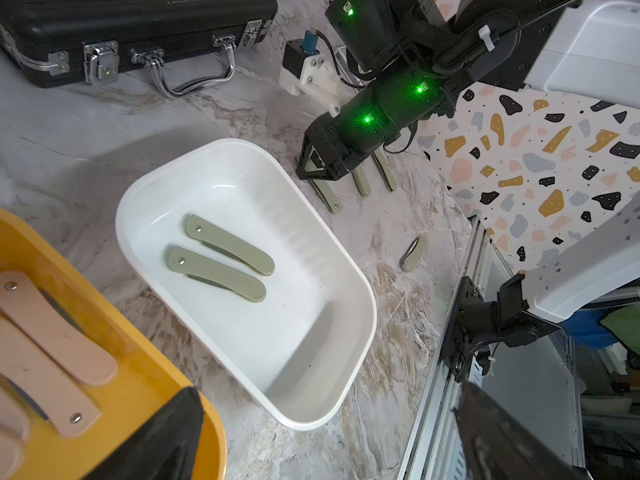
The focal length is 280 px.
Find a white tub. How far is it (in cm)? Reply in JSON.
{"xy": [290, 344], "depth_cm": 30.7}
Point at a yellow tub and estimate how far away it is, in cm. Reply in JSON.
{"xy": [3, 246], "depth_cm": 18.1}
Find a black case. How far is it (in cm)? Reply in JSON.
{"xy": [59, 14], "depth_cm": 21.1}
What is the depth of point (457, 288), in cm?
56.5
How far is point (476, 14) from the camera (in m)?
0.21
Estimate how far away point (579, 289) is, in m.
0.36
